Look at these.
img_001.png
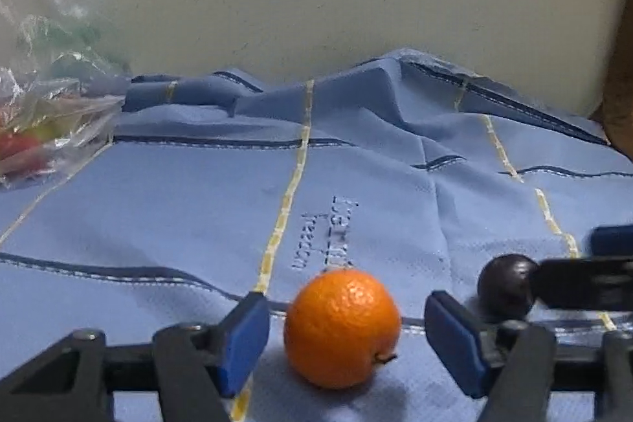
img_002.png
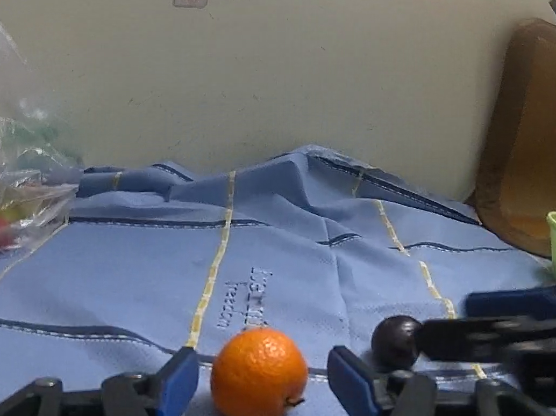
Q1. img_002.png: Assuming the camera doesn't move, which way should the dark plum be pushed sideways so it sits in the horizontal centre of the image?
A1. left

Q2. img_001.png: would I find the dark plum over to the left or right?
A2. right

